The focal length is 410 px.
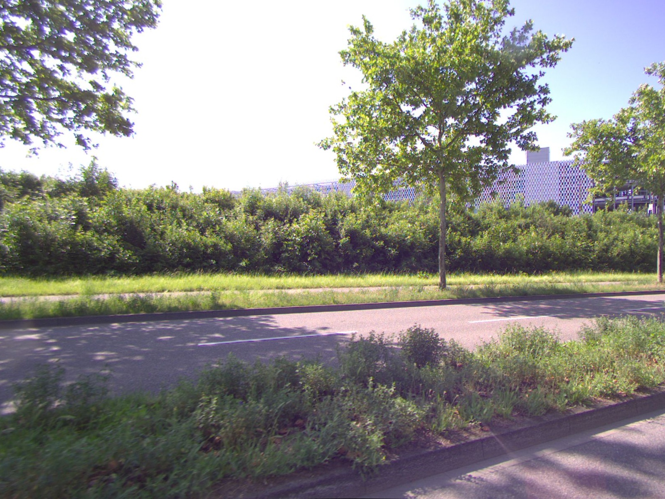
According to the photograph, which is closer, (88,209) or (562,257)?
(88,209)

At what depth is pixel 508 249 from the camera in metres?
30.7

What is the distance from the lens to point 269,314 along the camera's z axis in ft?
32.1

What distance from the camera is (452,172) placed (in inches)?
644

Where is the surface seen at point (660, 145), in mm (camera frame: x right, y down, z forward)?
(14629, -4441, 17394)

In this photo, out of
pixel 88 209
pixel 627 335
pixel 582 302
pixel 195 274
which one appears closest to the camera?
pixel 627 335

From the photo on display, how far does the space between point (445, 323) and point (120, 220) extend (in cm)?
1977

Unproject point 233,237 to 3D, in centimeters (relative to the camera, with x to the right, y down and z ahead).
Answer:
(-558, -65, 2361)

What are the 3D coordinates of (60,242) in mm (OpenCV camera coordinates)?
(-12389, -307, 19541)

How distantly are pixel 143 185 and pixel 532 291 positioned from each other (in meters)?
23.6

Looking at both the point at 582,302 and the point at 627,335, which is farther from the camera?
the point at 582,302

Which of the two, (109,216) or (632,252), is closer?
(109,216)

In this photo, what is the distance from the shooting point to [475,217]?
1437 inches

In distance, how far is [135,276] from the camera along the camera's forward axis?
18.3 meters

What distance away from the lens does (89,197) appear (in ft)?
75.9

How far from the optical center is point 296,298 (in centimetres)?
1119

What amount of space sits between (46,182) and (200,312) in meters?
21.6

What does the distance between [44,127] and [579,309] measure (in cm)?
1586

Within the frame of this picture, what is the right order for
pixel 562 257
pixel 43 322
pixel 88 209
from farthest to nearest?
pixel 562 257 → pixel 88 209 → pixel 43 322

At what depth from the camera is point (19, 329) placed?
7.83 m

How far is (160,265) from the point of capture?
21.3m

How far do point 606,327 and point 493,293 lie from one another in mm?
7696

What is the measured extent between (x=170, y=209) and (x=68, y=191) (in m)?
5.54
